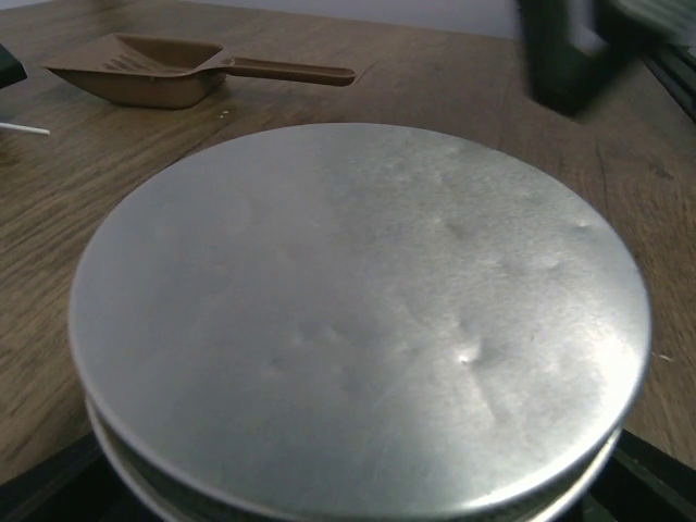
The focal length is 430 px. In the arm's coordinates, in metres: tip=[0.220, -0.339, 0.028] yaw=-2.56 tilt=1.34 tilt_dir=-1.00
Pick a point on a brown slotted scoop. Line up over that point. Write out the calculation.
Brown slotted scoop: at (126, 59)
Where the gripper would land: (355, 419)
Offset right in the picture ≈ -0.174 m
Offset up in the picture ≈ 0.295 m
Picture right, in the arm's axes = (cos(yaw), sin(yaw)) = (cos(-2.56), sin(-2.56)) = (-0.836, -0.549)
Picture up, in the arm's axes = (-sin(yaw), cos(yaw)) = (0.549, -0.836)
Move = offset right * picture right + offset up * picture up = -0.174 * (-0.836, -0.549) + 0.295 * (0.549, -0.836) = (0.307, -0.151) m
Goal = tip + move = (0.220, -0.339) + (0.307, -0.151) = (0.527, -0.490) m
Length of the move = sqrt(0.307^2 + (-0.151)^2) = 0.342 m
Lined up already (within 0.02 m)? 0.342 >= 0.02, so no
